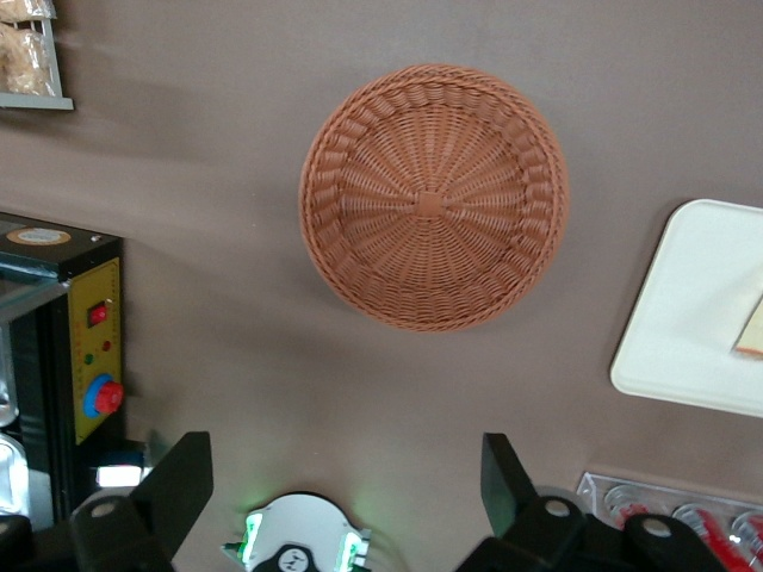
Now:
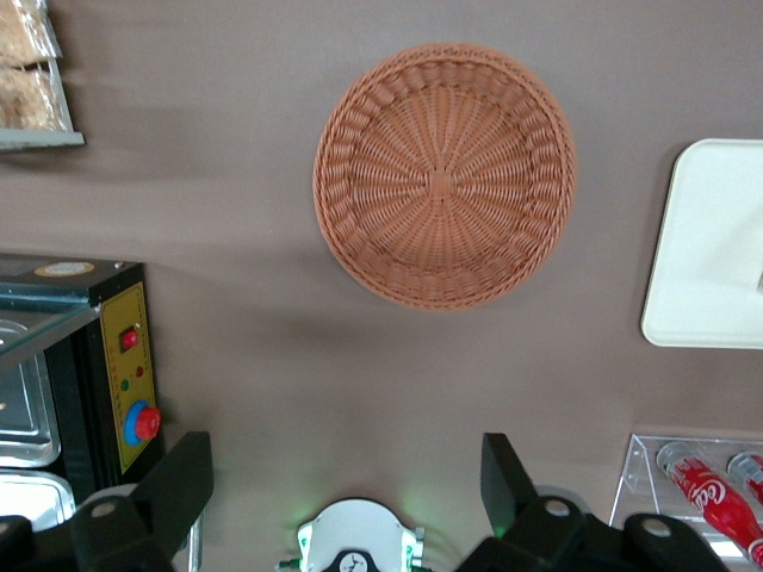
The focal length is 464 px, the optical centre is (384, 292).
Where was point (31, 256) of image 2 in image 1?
[7, 215]
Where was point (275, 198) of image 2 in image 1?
[263, 193]
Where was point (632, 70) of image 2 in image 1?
[641, 118]
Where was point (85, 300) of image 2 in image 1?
[53, 275]
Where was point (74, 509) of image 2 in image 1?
[25, 472]
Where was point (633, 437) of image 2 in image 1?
[586, 475]
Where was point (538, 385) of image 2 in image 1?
[500, 413]
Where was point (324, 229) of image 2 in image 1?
[305, 234]
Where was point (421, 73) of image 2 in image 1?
[424, 91]
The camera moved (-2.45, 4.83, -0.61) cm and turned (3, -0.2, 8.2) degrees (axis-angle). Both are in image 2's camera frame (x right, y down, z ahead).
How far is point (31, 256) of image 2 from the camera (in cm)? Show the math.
Same point in image 1: (7, 215)
Lens distortion: small
Without the rotation = (7, 215) rotated by (-3, 0.2, -8.2) degrees = (6, 294)
Disparity in y = 294 - 256 = 38 px
Pixels from centre = 294 - 292 = 2 px
Depth = (focal length · move down - pixels from centre · move ahead) / disparity = (464 · 4.83 - 2 · (-0.61)) / 38 = (2241.12 - (-1.22)) / 38 = 2242.34 / 38 = 59.0 cm
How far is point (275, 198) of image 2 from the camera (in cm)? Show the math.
Same point in image 1: (263, 193)
Lens distortion: small
Without the rotation = (263, 193) rotated by (-3, 0.2, -8.2) degrees = (255, 236)
Disparity in y = 236 - 198 = 38 px
Pixels from centre = 236 - 292 = -56 px
Depth = (focal length · move down - pixels from centre · move ahead) / disparity = (464 · 4.83 - (-56) · (-0.61)) / 38 = (2241.12 - 34.16) / 38 = 2206.96 / 38 = 58.1 cm
